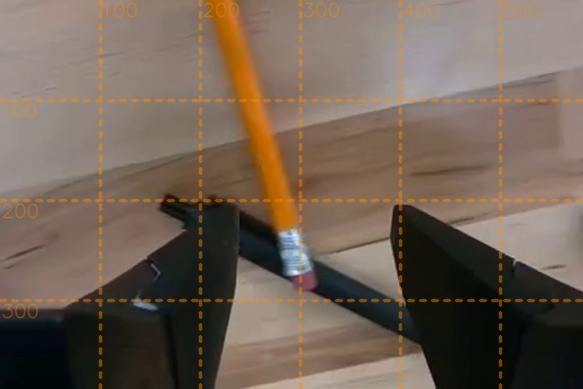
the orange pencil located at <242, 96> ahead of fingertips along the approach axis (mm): 33
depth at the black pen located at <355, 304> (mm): 144
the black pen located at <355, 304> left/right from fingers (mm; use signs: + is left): -14
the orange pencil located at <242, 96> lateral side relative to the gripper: left
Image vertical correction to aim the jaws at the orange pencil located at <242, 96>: up
